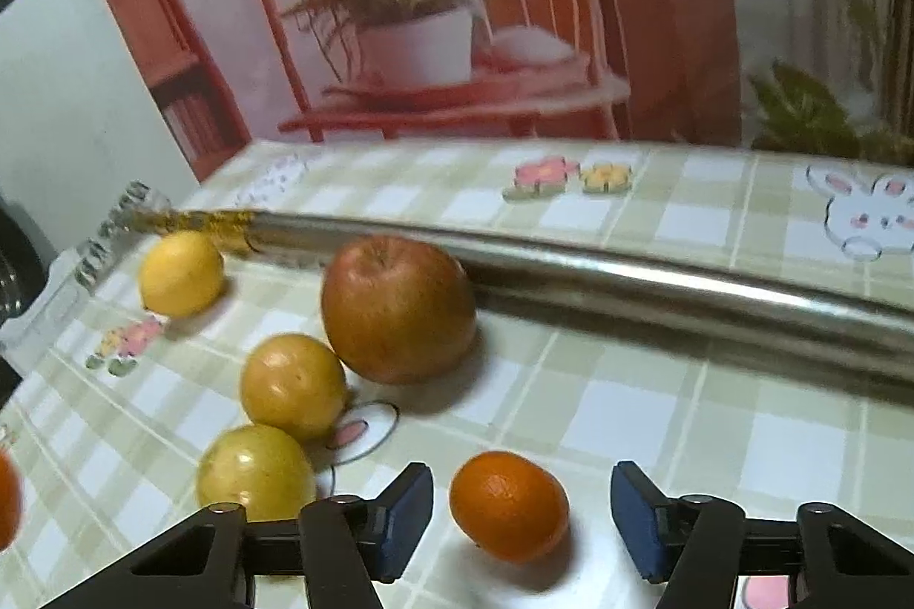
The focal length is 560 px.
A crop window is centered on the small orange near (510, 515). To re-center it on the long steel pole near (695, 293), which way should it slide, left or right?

right

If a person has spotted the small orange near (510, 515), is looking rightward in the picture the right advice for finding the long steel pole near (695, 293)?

yes

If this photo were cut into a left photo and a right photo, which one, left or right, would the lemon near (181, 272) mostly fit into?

left

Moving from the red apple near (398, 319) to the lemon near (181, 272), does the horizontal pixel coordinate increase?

no

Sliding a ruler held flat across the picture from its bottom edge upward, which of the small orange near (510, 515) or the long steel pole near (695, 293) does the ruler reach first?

the small orange

